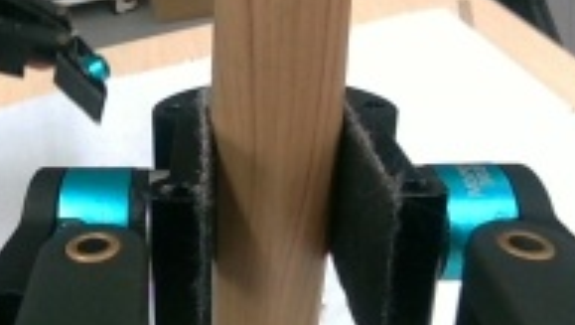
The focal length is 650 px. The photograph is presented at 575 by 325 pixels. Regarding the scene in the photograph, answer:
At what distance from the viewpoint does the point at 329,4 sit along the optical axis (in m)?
0.080

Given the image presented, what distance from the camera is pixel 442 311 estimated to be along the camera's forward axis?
0.386 metres

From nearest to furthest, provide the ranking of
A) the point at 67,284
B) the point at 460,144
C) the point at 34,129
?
the point at 67,284
the point at 460,144
the point at 34,129

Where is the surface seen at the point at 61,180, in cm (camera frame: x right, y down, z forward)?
(-2.9, 0.2, 8.0)

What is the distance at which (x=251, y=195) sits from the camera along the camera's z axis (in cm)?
9.0

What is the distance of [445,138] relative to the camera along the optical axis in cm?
50.5

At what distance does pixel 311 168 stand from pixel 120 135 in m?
0.461

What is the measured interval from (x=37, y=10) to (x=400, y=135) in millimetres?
286

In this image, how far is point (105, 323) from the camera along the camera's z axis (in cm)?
5.6

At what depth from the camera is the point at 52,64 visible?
0.345 meters

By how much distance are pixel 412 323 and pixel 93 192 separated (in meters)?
0.042

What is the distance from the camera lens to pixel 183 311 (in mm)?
79

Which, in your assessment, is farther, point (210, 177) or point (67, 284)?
point (210, 177)

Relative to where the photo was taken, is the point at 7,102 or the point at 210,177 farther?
the point at 7,102

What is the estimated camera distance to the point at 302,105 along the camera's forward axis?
85 millimetres

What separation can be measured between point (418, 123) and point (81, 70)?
0.280 meters

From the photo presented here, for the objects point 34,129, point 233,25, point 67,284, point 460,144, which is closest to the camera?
point 67,284

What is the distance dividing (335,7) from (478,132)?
1.474 feet

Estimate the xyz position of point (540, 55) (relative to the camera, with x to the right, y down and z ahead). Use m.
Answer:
(0.222, -0.096, 0.601)

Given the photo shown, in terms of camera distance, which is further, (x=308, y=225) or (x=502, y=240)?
(x=308, y=225)

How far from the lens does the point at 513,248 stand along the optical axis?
0.072 metres

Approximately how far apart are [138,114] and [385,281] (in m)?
0.492

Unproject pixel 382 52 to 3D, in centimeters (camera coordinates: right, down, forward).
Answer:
(8.5, -10.2, 60.4)
